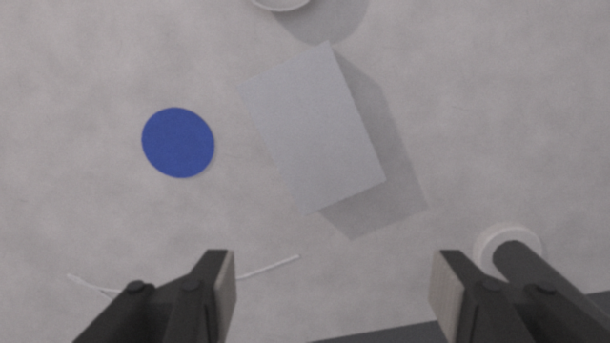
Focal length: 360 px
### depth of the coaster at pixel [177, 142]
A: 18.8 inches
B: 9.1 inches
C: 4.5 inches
A

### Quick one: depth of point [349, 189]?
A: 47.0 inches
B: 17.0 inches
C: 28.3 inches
B

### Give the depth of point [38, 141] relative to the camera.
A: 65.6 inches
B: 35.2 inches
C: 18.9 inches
C

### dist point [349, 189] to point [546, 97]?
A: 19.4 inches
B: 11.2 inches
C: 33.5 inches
B

